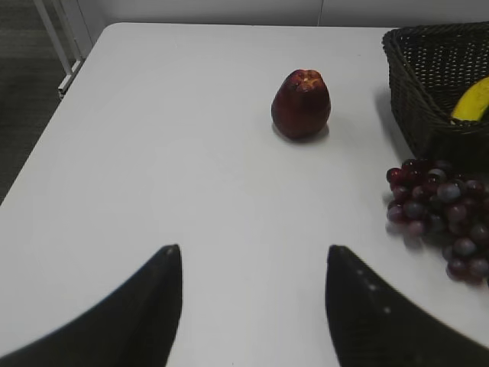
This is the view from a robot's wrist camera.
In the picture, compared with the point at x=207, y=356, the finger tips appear higher.
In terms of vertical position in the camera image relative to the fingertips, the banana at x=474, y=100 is further up.
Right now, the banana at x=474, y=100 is 43.3 cm from the gripper tips.
